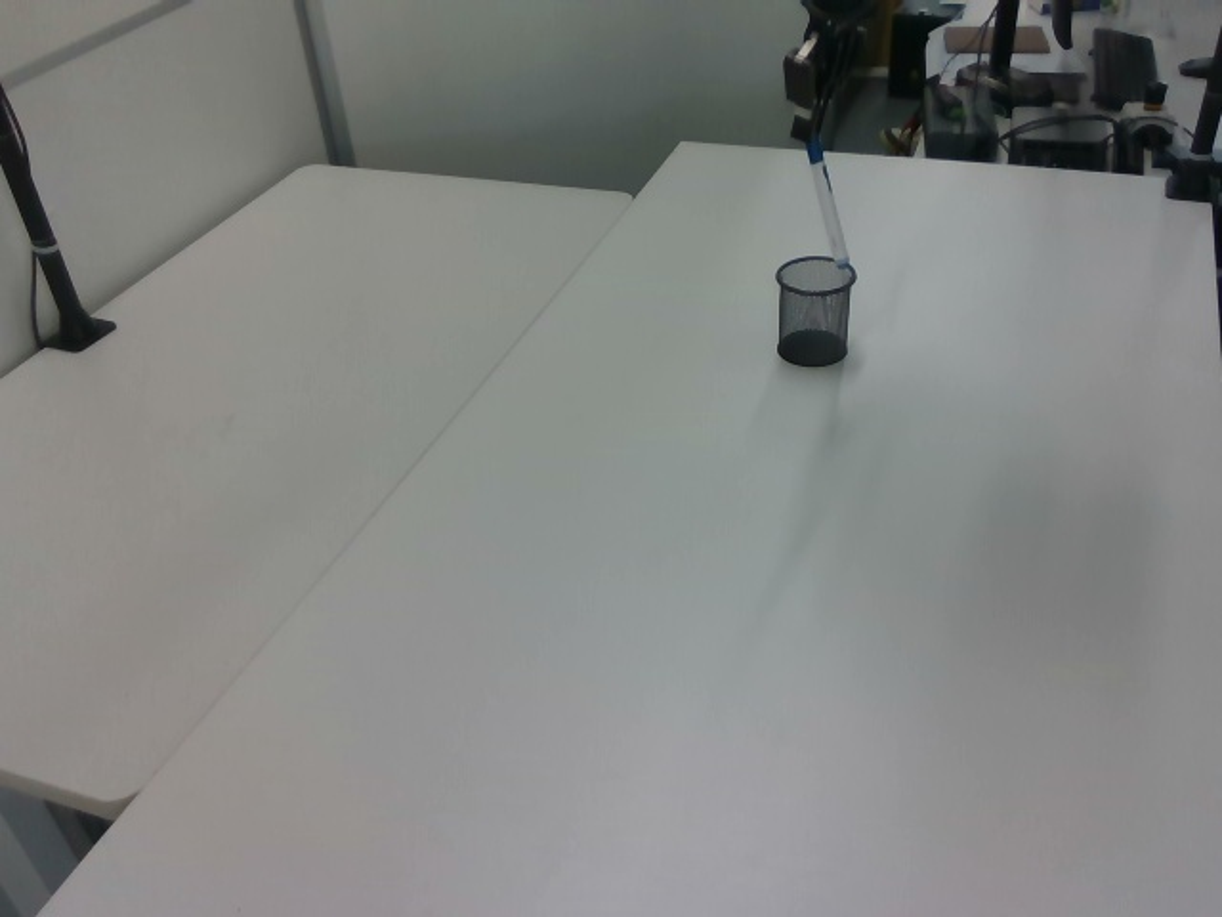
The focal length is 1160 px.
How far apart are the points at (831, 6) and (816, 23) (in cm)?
2.1
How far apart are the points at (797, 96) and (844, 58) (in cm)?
6.0
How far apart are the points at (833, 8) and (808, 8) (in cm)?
2.5
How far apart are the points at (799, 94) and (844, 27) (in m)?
0.07
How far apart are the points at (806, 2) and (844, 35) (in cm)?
5.9
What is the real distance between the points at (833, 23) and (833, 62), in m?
0.04
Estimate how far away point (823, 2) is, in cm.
105.4
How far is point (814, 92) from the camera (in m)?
1.11
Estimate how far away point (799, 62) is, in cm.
106.9
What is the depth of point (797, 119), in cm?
114.6
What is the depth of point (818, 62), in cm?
109.4
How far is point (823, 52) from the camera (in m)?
1.08
